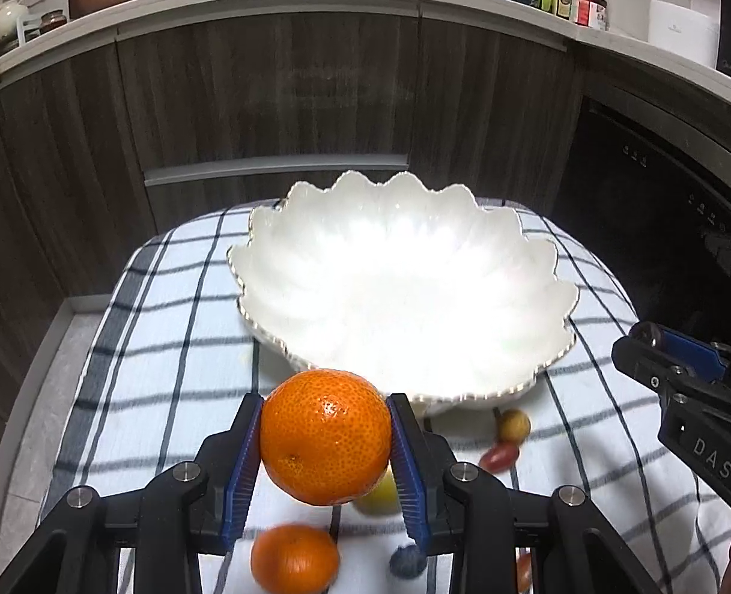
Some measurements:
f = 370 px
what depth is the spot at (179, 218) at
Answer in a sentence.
In camera coordinates, the spot at (179, 218) has a depth of 764 millimeters.
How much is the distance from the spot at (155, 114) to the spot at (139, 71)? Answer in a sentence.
The Euclidean distance from the spot at (155, 114) to the spot at (139, 71) measures 102 millimeters.
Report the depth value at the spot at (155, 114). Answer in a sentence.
The estimated depth of the spot at (155, 114) from the camera is 592 millimeters.
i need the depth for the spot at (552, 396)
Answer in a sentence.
Seen from the camera, the spot at (552, 396) lies at a depth of 272 millimeters.
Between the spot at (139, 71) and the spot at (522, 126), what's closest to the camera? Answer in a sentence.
In the comparison between the spot at (139, 71) and the spot at (522, 126), the closer to the camera is the spot at (139, 71).
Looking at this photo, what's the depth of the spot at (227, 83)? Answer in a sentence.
The spot at (227, 83) lies at roughly 590 millimeters from the camera.
